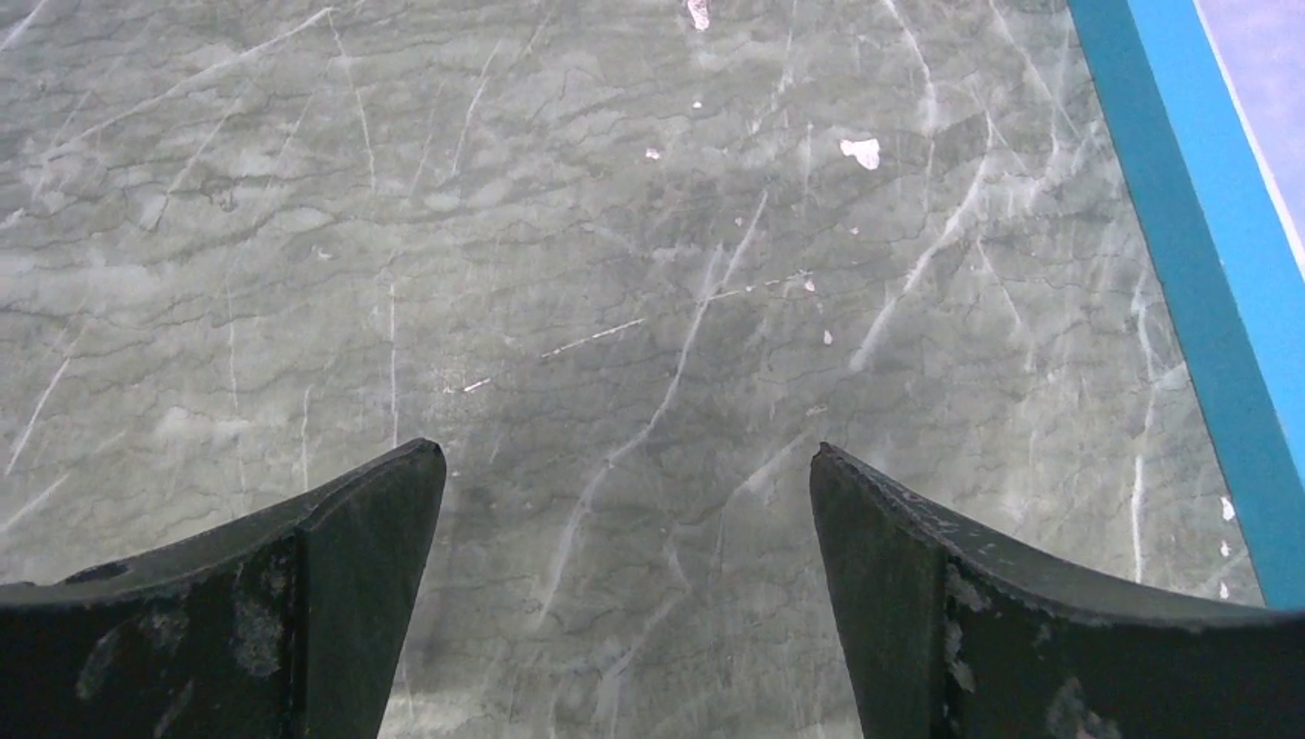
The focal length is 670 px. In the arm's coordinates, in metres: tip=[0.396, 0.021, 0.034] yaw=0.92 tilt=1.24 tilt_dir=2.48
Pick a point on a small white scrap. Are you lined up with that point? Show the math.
Small white scrap: pixel (862, 150)
Going straight down, the gripper lands at: (625, 471)
Offset right in the image ≈ 0.069 m
Offset up in the image ≈ 0.098 m
Image right, in the arm's axes = (cos(yaw), sin(yaw)) = (cos(0.92), sin(0.92)) = (0.606, 0.796)
Image up, in the arm's axes = (-sin(yaw), cos(yaw)) = (-0.796, 0.606)
Move = offset right × image right + offset up × image up = 0.069 × (0.606, 0.796) + 0.098 × (-0.796, 0.606) = (-0.036, 0.114) m
New position = tip + move = (0.396, 0.021) + (-0.036, 0.114) = (0.360, 0.135) m
Distance to move = √((-0.036)² + 0.114²) = 0.120 m
Lined up (within 0.02 m)? 0.120 ≥ 0.02, so no
